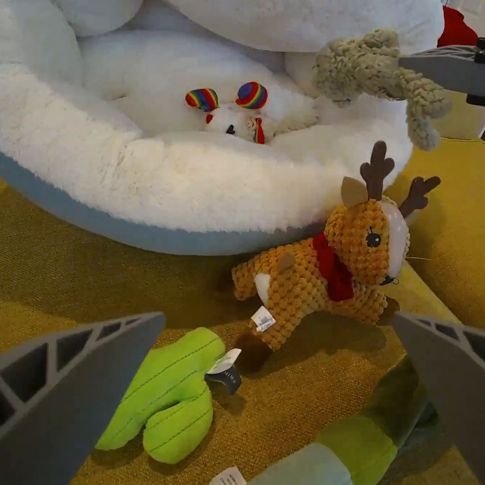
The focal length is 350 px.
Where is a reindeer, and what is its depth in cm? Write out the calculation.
Position in the image: (335, 272)
Edge pixels: (240, 355), (440, 180)
Apparent span = sqrt((440 - 240)^2 + (355 - 180)^2) = 266 px
Actual span ≈ 21.8 cm
Distance from the camera = focal length * actual span / apparent span = 350 * 21.8 / 266 = 28.7 cm
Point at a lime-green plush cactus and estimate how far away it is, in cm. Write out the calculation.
Position in the image: (166, 400)
Edge pixels: (145, 449), (212, 331)
Apparent span = sqrt((212 - 145)^2 + (449 - 331)^2) = 136 px
Actual span ≈ 8.7 cm
Distance from the camera = focal length * actual span / apparent span = 350 * 8.7 / 136 = 22.4 cm
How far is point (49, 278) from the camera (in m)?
0.29
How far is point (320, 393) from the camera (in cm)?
26.1
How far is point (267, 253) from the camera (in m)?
0.29
